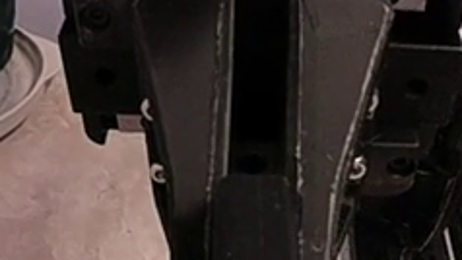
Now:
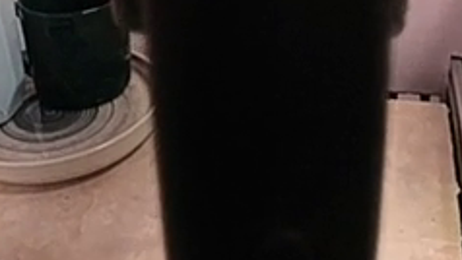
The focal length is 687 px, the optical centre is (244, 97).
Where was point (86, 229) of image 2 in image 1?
out of view
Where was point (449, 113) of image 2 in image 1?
hidden
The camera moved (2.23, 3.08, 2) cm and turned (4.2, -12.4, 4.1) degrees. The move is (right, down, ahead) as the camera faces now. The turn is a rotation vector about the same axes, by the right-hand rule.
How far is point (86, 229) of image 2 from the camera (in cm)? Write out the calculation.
Same point in image 1: out of view, so can't triangulate
Depth ≈ 43.4 cm
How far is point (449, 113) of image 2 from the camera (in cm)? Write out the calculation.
Same point in image 1: hidden, so can't triangulate
Depth ≈ 55.5 cm
